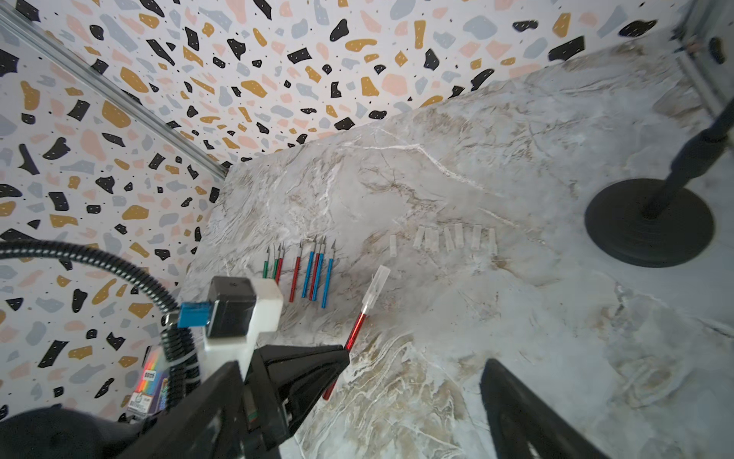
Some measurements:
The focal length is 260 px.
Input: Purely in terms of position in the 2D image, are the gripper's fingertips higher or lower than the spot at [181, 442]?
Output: higher
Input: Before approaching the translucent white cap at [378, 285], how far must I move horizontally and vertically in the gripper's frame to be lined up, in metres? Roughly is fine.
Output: right 0.02 and down 0.08
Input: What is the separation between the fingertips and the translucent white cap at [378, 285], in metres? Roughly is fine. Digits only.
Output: 0.17
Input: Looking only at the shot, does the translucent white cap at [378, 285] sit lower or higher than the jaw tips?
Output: higher
